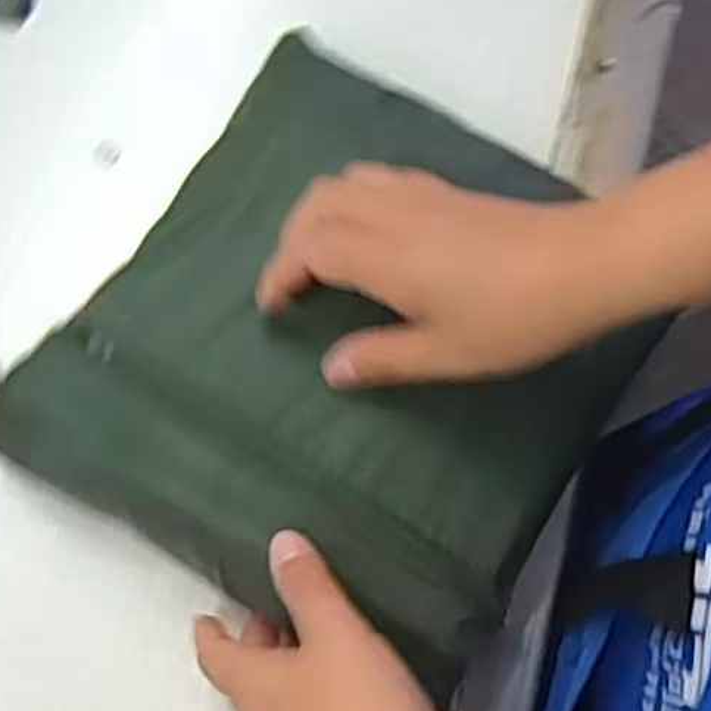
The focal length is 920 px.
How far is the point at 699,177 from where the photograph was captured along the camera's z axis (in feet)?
1.132

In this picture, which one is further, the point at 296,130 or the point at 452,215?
the point at 296,130

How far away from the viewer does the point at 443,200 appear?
0.374 metres

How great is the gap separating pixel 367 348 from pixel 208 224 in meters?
0.107

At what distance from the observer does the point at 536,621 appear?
0.460 metres

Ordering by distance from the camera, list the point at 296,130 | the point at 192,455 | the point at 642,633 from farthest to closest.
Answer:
the point at 296,130 → the point at 192,455 → the point at 642,633

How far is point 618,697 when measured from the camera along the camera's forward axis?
375 millimetres

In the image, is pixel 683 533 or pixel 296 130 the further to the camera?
pixel 296 130

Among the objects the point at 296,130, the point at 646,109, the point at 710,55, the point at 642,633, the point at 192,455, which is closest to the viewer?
the point at 642,633

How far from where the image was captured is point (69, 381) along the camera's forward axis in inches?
15.88

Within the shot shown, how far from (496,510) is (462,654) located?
6.1cm

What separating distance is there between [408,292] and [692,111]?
123.3 centimetres

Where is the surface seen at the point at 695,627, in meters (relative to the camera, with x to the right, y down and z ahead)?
(0.091, 0.074, 0.261)

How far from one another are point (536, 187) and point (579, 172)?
0.090 meters

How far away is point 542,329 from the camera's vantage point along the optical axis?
35.4cm

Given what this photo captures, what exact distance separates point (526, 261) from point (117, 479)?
196 millimetres

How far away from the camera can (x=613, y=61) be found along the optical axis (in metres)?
0.568

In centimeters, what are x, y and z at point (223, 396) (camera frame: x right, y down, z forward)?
(-5.8, 1.8, 39.3)

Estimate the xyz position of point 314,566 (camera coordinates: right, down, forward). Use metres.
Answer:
(-0.016, 0.082, 0.353)

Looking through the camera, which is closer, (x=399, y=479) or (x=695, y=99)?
(x=399, y=479)

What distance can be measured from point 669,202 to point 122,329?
0.225m

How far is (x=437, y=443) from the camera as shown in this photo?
398 mm

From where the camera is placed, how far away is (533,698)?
44.6 cm
